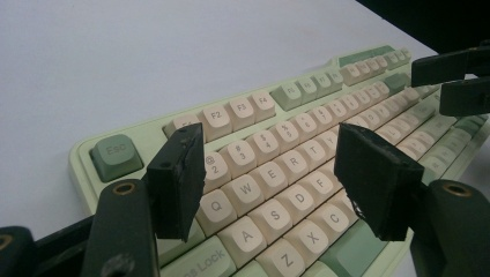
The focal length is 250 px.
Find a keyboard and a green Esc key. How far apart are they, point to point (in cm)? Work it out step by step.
Keyboard: pixel (277, 227), depth ≈ 12.1 cm
Green Esc key: pixel (116, 159), depth ≈ 11.4 cm
Difference in the image plane ≈ 8.2 cm
Depth difference = 12.1 - 11.4 = 0.7 cm
Distance = √(difference in the image plane² + depth difference²) = √(8.2² + 0.7²) = 8.2 cm
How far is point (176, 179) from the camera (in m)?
0.069
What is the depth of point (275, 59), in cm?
28.5
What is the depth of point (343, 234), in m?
0.133
